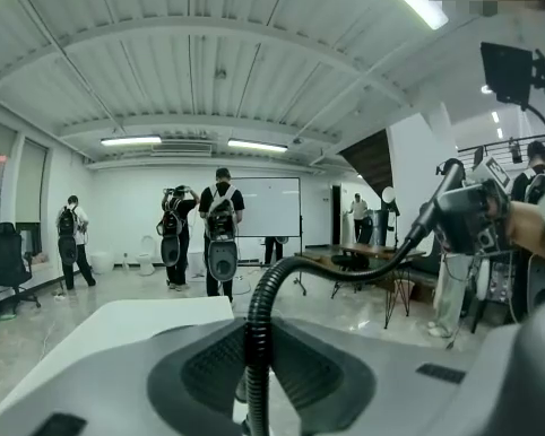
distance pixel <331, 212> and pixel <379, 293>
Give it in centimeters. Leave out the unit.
311.8
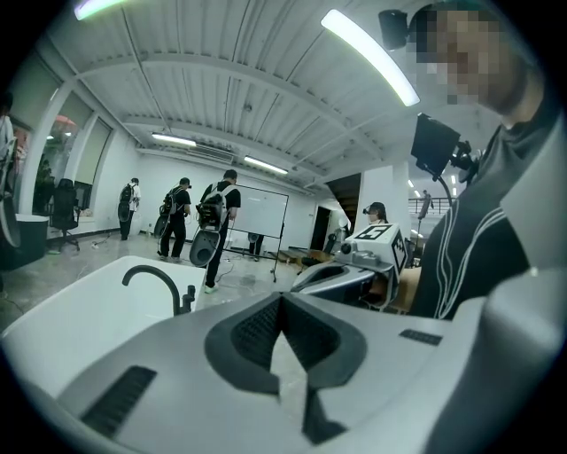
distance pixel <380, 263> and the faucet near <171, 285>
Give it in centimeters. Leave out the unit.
51.3
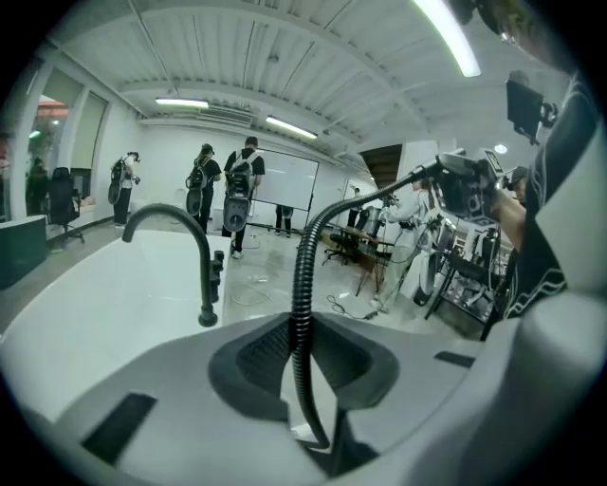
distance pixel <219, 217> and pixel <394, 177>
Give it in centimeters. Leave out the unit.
435.5
